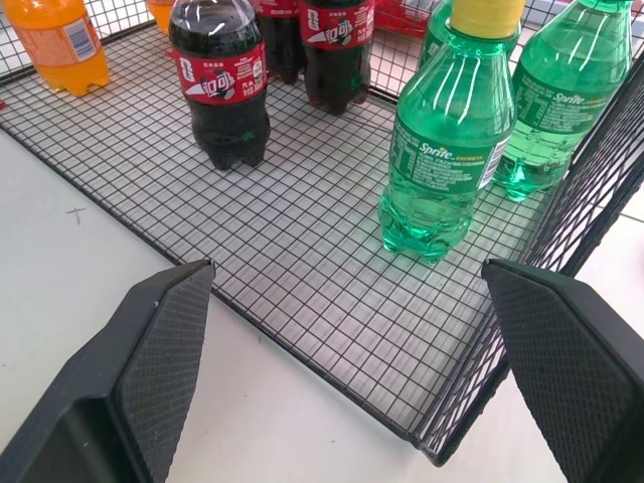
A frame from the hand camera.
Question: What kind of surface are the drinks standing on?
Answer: A black wire mesh rack

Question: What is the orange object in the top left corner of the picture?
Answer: It is a plastic bottle of orange drink.

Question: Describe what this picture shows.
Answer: Bottles of green Sprite, dark cola with red labels and orange drink stand on a black wire mesh rack, with two dark gripper fingers reaching in from the bottom corners.

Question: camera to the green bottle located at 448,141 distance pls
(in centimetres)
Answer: 20.5 cm

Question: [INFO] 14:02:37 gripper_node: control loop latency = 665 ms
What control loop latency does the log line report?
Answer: The log line reports a control loop latency of 665 ms.

